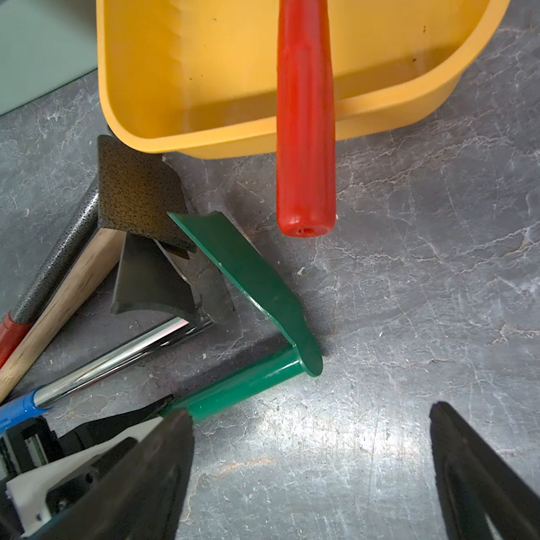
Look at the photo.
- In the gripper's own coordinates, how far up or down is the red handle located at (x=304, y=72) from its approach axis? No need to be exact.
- Shift 10 cm up.
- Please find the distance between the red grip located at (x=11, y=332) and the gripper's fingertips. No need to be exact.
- It's 39 cm.
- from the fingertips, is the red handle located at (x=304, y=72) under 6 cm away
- Nope.
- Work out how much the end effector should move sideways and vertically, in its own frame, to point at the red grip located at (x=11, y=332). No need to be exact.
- It's 32 cm left and 12 cm down.
